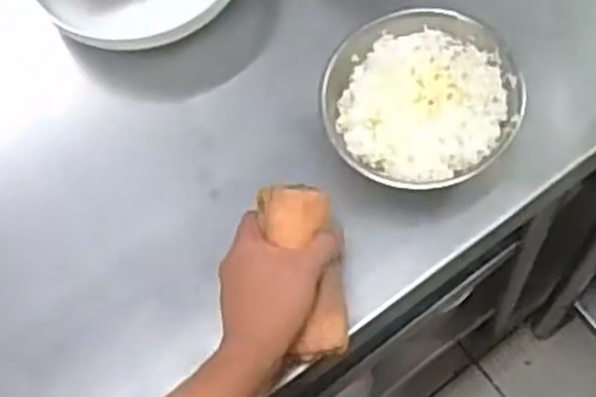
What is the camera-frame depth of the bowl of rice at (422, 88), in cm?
73.6
